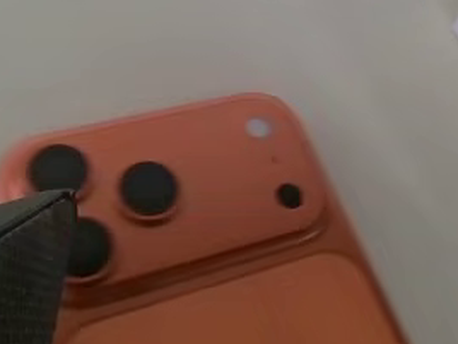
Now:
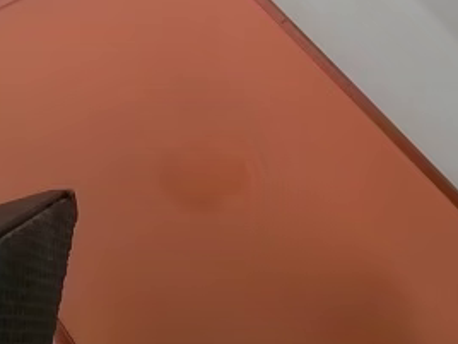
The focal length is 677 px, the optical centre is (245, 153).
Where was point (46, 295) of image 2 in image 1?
on the gripper
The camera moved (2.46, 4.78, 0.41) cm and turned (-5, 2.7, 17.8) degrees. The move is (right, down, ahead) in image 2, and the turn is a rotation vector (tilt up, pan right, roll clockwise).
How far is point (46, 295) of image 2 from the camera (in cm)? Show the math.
Same point in image 1: it moves with the camera, so can't triangulate
Depth ~ 8.8 cm
